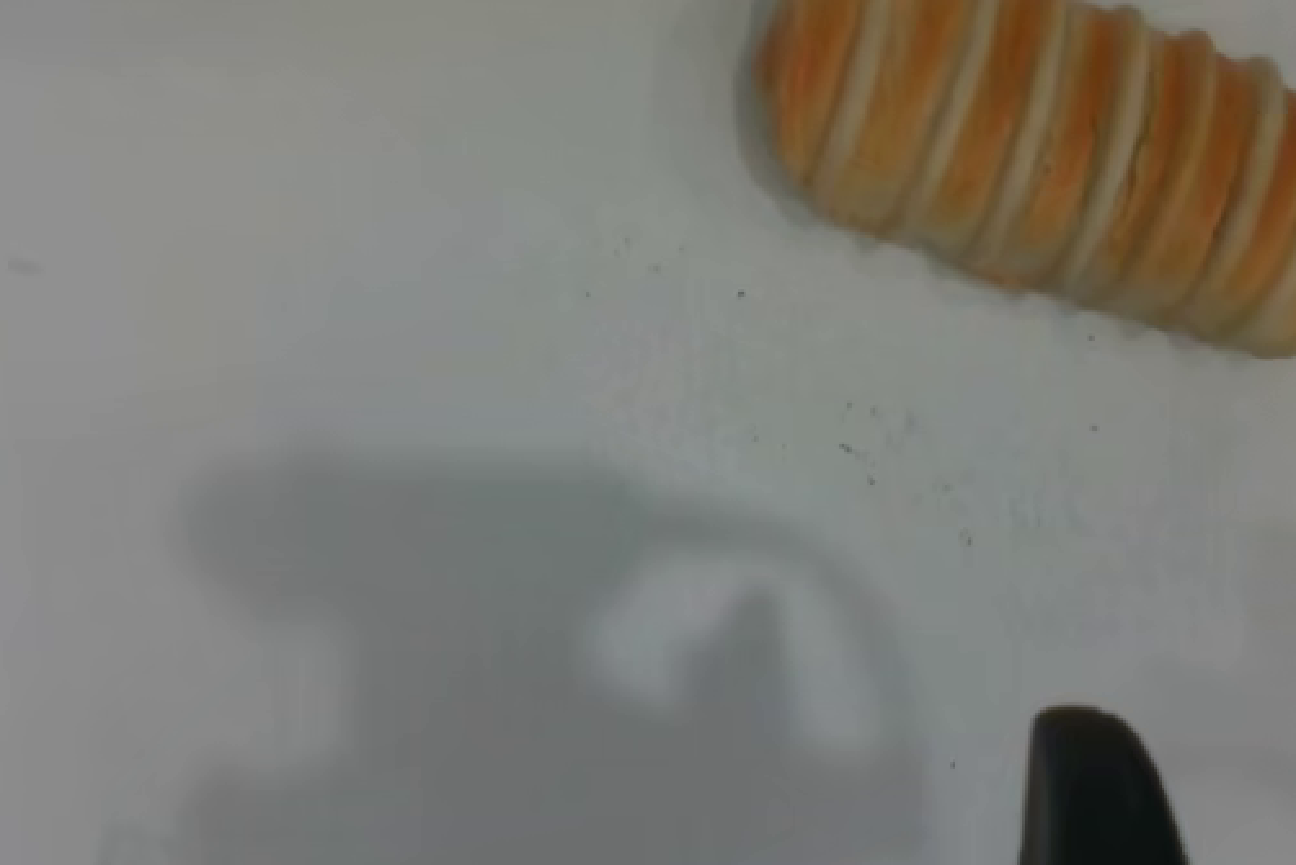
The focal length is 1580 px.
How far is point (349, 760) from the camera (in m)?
0.30
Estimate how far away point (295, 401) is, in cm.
30.9
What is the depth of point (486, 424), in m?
0.32
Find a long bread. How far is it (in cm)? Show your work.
Pixel: (1083, 140)
Edge pixels: (1020, 291), (1126, 8)
Apparent size = √((1126 - 1020)² + (291 - 8)²) = 302 px
Actual size ≈ 5.9 cm
Depth = focal length × actual size / apparent size = 1580 × 5.9 / 302 = 30.9 cm
